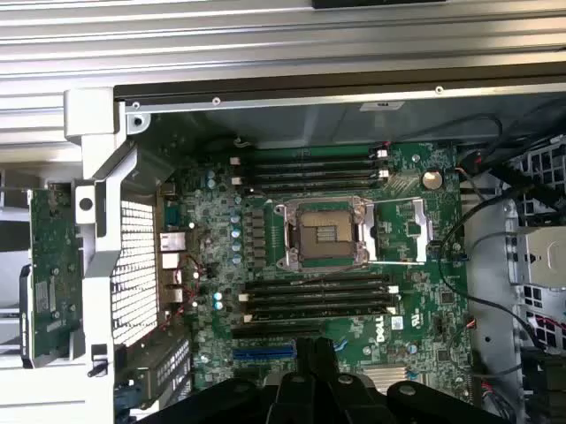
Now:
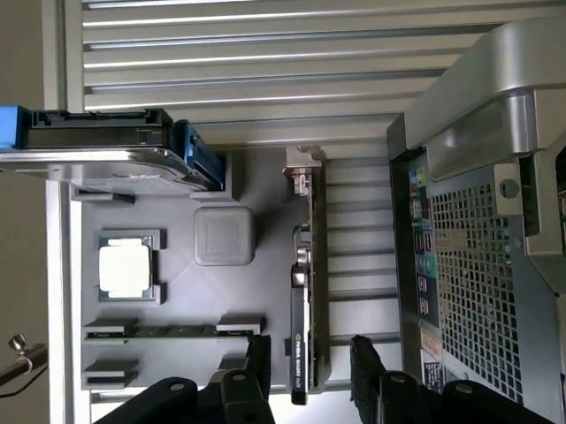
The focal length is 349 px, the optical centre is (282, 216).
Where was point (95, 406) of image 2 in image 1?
out of view
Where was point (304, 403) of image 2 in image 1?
[29, 366]
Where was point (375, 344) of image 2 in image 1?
hidden
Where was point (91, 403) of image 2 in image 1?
out of view
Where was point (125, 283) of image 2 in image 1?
out of view
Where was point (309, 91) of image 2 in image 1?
hidden
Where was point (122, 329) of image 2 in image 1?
out of view
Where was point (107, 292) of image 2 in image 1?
out of view
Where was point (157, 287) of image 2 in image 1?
out of view
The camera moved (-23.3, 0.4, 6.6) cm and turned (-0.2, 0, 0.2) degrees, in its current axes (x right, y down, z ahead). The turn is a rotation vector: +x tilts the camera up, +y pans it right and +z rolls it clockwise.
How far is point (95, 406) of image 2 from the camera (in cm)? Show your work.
In image 1: out of view, so can't triangulate
Depth ≈ 30.9 cm
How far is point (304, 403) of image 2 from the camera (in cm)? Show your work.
In image 1: (29, 366)
Lens distortion: small
Corrected for the turn = (29, 366) rotated by (0.2, 0, -0.2) degrees = (30, 365)
Parallax in x = 30 - 304 = -274 px
Pixels from centre = 30 - 282 = -252 px
Depth = (focal length · move right - pixels from centre · move ahead) / parallax = (349 · (-23.3) - (-252) · 6.6) / (-274) = (-8131.7 - (-1663.2)) / (-274) = -6468.5 / (-274) = 23.6 cm
